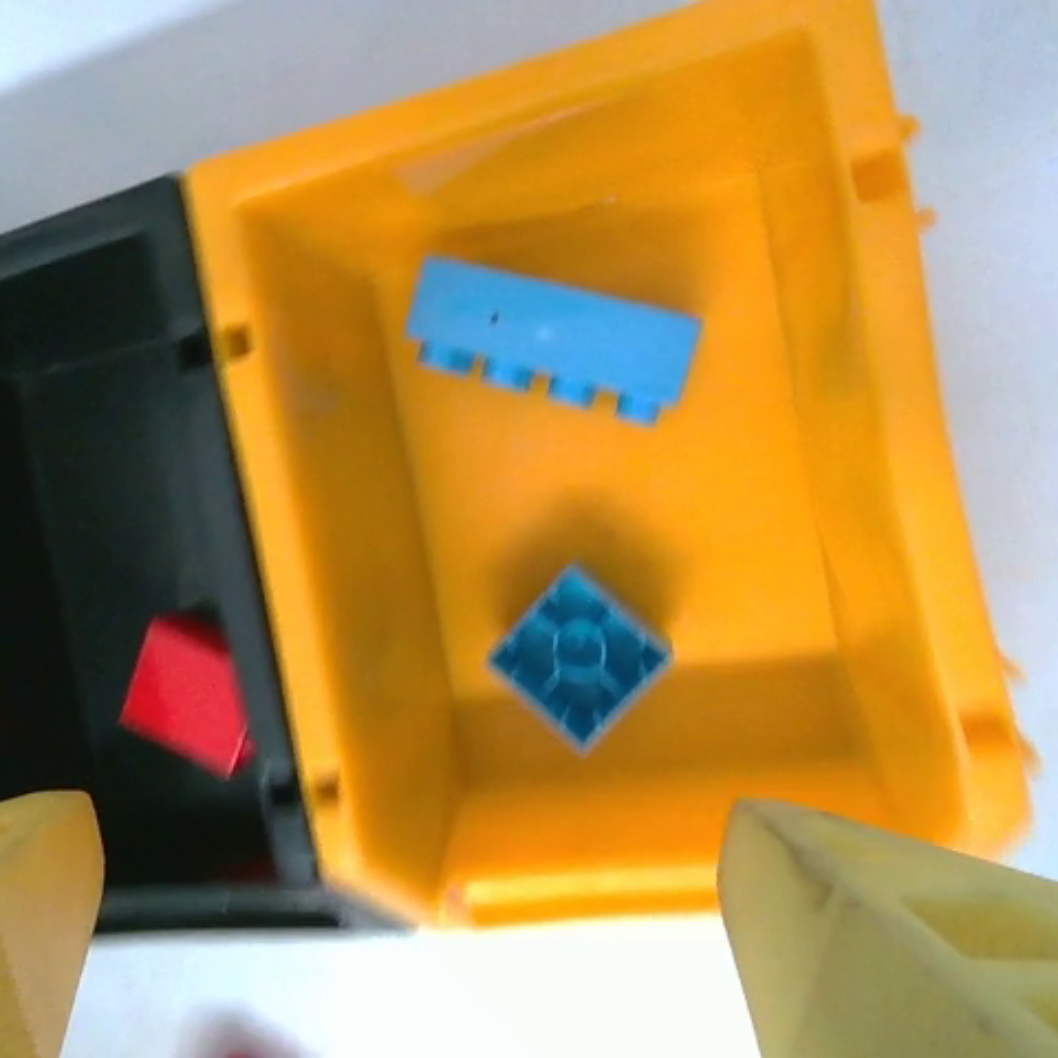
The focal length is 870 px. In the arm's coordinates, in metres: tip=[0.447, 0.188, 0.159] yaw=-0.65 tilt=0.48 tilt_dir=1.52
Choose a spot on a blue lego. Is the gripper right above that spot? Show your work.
Blue lego: pixel (578, 655)
Going straight down, the gripper lands at: (552, 631)
Gap right in the image ≈ 0.006 m
Gap up in the image ≈ -0.006 m
Image right, in the arm's axes = (cos(yaw), sin(yaw)) = (cos(-0.65), sin(-0.65)) = (0.796, -0.605)
Image up, in the arm's axes = (-sin(yaw), cos(yaw)) = (0.605, 0.796)
Move = gap right × image right + gap up × image up = 0.006 × (0.796, -0.605) + (-0.006) × (0.605, 0.796) = (0.001, -0.008) m
New position = tip + move = (0.447, 0.188) + (0.001, -0.008) = (0.448, 0.180) m
Distance to move = √(0.001² + (-0.008)²) = 0.008 m
Lined up (within 0.02 m)? 0.008 < 0.02, so yes
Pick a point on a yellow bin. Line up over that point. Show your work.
Yellow bin: pixel (702, 164)
Going straight down, the gripper lands at: (552, 631)
Gap right in the image ≈ 0.031 m
Gap up in the image ≈ 0.106 m
Image right, in the arm's axes = (cos(yaw), sin(yaw)) = (cos(-0.65), sin(-0.65)) = (0.796, -0.605)
Image up, in the arm's axes = (-sin(yaw), cos(yaw)) = (0.605, 0.796)
Move = gap right × image right + gap up × image up = 0.031 × (0.796, -0.605) + 0.106 × (0.605, 0.796) = (0.089, 0.066) m
New position = tip + move = (0.447, 0.188) + (0.089, 0.066) = (0.536, 0.254) m
Distance to move = √(0.089² + 0.066²) = 0.111 m
Lined up already (within 0.02 m)? 0.111 ≥ 0.02, so no
